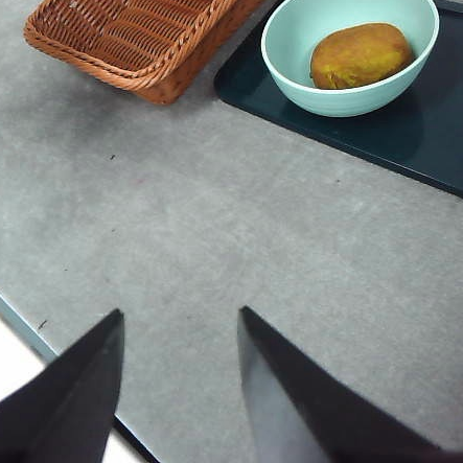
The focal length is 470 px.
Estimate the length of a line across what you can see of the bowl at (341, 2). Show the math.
Physical size ≈ 11.8 cm
Opposite edges: (275, 80), (432, 2)
Size in the image = sqrt((432 - 275)^2 + (80 - 2)^2) = 175 px
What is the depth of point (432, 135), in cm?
34.0
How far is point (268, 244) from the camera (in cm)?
34.1
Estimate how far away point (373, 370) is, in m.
0.281
